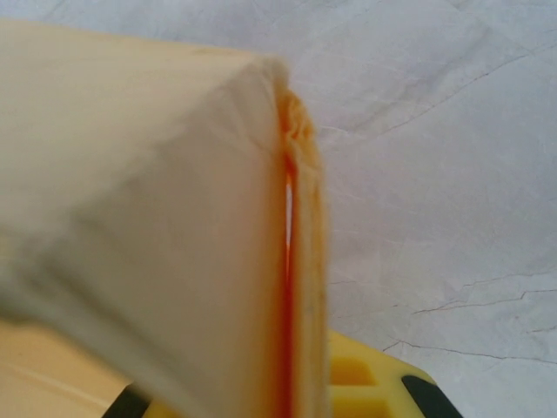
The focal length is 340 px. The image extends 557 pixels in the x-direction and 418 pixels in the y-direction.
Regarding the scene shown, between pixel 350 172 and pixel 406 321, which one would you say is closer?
pixel 406 321

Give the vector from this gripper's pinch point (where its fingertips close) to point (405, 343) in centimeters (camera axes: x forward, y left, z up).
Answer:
(7.8, -6.4, -3.2)

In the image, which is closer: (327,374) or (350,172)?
(327,374)

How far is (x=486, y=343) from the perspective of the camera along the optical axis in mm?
160

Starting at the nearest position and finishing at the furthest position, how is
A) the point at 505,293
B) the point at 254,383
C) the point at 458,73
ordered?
the point at 254,383 → the point at 505,293 → the point at 458,73

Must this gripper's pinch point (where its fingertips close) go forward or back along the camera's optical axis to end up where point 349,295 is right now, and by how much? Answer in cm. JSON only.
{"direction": "forward", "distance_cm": 9.0}

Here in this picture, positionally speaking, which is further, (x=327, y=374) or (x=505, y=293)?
(x=505, y=293)

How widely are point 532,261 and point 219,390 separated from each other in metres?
0.165

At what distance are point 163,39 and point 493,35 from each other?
8.33 inches

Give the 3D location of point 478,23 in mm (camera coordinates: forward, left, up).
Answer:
(185, -112, 102)

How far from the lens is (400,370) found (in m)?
0.065

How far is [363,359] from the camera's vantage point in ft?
0.227

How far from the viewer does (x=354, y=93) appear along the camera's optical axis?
200 mm

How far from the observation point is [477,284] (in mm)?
165

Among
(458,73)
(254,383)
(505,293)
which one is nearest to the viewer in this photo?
(254,383)

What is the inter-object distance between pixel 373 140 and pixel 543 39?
0.097 meters

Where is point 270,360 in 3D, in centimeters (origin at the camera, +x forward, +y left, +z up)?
(6.9, 0.1, -3.1)

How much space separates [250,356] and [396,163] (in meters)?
0.147

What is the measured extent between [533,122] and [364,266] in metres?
0.111

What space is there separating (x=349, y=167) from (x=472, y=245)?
7.4cm

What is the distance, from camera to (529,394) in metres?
0.152

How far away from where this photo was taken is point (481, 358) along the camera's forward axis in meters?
0.160

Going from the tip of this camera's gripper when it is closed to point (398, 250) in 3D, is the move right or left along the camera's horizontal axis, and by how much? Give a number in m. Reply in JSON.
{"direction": "right", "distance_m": 0.063}

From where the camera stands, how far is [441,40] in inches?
7.47

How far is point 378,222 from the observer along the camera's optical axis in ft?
0.604

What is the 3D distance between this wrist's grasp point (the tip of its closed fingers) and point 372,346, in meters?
0.102

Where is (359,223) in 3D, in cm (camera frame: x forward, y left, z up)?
(18.7, -4.7, -0.7)
